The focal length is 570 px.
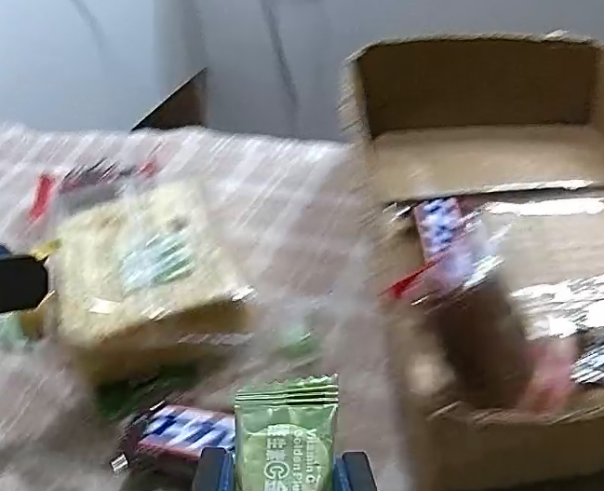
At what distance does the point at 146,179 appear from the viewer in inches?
12.97

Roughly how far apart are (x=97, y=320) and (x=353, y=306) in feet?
0.363

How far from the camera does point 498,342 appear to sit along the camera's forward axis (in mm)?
173

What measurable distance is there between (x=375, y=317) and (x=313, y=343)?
0.104 feet

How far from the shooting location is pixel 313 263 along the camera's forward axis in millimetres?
279

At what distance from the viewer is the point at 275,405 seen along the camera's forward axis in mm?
128

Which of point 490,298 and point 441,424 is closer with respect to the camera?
point 441,424

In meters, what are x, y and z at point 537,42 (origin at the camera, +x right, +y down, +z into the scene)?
(0.144, -0.128, 0.318)

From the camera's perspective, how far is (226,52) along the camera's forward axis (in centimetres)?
80.3

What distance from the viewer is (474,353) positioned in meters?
0.175

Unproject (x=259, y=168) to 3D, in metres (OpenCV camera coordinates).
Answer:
(-0.026, -0.048, 0.350)

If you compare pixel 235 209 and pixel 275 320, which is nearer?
pixel 275 320

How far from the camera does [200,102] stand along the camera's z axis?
2.856ft

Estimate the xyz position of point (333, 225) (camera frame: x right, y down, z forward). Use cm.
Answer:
(1.6, -1.0, 29.8)

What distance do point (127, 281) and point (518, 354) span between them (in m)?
0.158

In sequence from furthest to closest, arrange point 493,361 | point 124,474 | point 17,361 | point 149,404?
point 17,361
point 149,404
point 124,474
point 493,361

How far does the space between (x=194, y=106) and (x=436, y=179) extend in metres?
0.632

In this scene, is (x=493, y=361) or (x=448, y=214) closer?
(x=493, y=361)

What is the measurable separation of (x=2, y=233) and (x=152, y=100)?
1.428 ft

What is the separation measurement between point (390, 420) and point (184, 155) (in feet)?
0.772

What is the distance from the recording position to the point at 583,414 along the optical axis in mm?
128

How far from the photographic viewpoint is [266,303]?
0.858 ft

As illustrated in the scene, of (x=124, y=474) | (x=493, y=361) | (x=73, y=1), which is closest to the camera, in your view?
(x=493, y=361)
